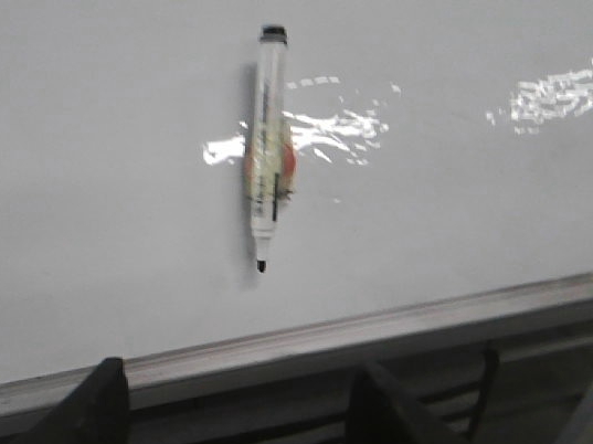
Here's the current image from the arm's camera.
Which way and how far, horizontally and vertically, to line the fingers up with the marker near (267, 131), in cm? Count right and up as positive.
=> (1.9, 2.4)
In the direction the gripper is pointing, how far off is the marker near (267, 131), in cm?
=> 20.6
